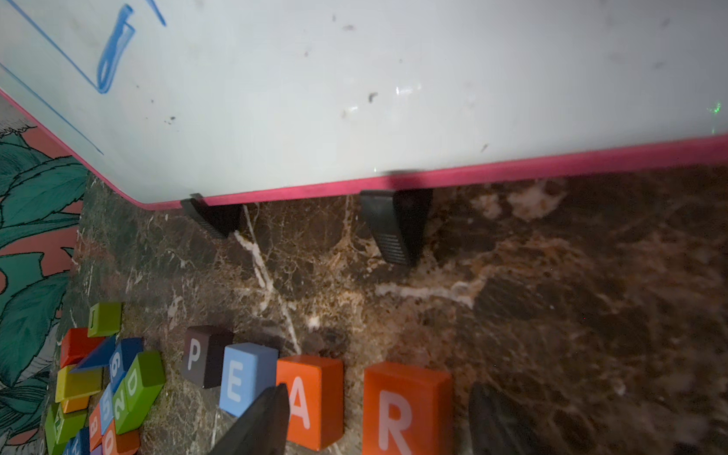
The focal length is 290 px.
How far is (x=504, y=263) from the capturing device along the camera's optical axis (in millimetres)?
98

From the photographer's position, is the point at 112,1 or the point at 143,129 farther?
the point at 143,129

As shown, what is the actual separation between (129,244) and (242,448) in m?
0.348

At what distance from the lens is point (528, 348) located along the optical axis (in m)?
0.090

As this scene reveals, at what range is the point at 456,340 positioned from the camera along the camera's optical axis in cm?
10.4

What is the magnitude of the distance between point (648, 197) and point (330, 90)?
95mm

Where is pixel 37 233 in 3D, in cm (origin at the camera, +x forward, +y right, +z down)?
(50.8, -54.7, 0.9)

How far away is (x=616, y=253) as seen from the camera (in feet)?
0.265

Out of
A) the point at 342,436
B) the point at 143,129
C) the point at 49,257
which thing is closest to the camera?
the point at 342,436

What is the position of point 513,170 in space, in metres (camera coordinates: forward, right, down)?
(0.081, 0.042, -0.015)

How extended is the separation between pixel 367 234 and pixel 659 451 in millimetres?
110

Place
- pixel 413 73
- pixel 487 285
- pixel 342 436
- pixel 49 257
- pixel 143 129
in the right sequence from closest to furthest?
1. pixel 413 73
2. pixel 487 285
3. pixel 342 436
4. pixel 143 129
5. pixel 49 257

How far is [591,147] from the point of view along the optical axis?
0.069 meters

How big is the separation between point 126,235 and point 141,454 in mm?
212

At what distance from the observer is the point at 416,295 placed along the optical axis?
11.6 cm

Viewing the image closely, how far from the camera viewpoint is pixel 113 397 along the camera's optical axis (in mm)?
254

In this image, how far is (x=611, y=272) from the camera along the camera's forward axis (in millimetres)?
81

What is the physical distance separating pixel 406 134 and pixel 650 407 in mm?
94

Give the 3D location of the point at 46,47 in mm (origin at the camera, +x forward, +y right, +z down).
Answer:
(136, -141, -74)

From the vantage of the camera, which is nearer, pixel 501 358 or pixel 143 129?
pixel 501 358

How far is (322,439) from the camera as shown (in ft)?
0.383

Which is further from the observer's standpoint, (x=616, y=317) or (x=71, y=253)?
(x=71, y=253)

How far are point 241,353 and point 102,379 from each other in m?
0.284
